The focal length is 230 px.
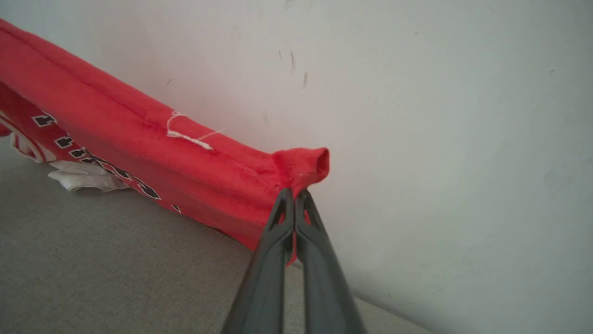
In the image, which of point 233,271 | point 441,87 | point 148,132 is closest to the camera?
point 148,132

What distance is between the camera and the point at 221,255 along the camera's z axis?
0.899 feet

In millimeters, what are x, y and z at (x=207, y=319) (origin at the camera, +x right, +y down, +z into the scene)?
(-84, 146, 214)

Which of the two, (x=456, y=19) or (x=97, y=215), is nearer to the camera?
(x=456, y=19)

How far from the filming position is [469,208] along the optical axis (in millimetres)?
260

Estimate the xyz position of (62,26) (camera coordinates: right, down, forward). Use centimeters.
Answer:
(-33.5, -20.1, 30.5)

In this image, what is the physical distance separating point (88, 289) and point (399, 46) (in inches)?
14.14

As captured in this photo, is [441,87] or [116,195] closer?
[441,87]

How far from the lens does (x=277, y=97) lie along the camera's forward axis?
0.26 metres

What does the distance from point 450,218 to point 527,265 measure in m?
0.12

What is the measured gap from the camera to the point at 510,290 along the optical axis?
11.95 inches

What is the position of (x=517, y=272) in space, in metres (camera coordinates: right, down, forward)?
(0.291, 0.139, 0.284)

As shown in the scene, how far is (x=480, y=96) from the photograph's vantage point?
0.20 metres

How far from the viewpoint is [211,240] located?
0.29 metres

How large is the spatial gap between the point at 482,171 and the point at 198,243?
1.084ft

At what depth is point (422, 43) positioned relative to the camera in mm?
195

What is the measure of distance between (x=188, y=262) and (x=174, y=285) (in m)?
0.03

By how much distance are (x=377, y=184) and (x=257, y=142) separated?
16.3 centimetres

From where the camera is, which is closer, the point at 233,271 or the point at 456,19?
the point at 456,19

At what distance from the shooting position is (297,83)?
24.7 cm

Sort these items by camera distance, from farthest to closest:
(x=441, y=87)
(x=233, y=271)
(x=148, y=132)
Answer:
(x=233, y=271), (x=441, y=87), (x=148, y=132)

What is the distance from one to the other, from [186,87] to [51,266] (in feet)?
0.77

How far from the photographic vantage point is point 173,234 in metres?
0.28
